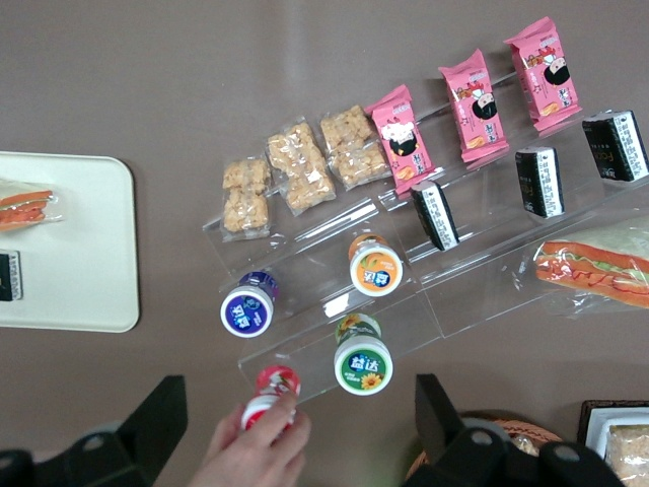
The distance between the lens and the point at column 152, row 66 is 53.3 centimeters.
Seen from the camera, of the point at column 435, row 371 and the red-lidded bottle near column 270, row 394 the further one is the point at column 435, row 371.
The picture puts the point at column 329, row 422 at a depth of 64.0 centimeters.
From the lens, the point at column 542, row 346 is about 61.0 centimeters away.
The camera sees the point at column 322, row 276 at a depth of 58.8 centimeters.
